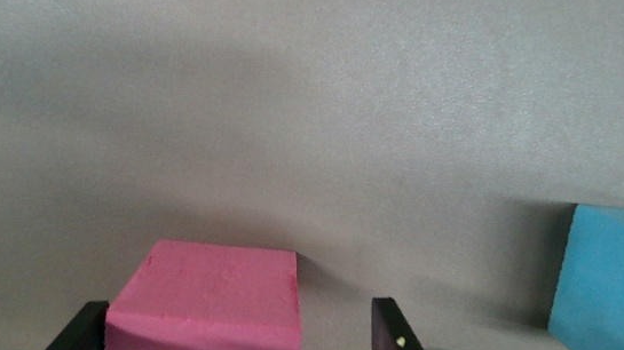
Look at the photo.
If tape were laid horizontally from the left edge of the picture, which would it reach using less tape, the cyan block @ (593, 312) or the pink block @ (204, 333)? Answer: the pink block
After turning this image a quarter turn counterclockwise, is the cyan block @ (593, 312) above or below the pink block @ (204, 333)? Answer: above
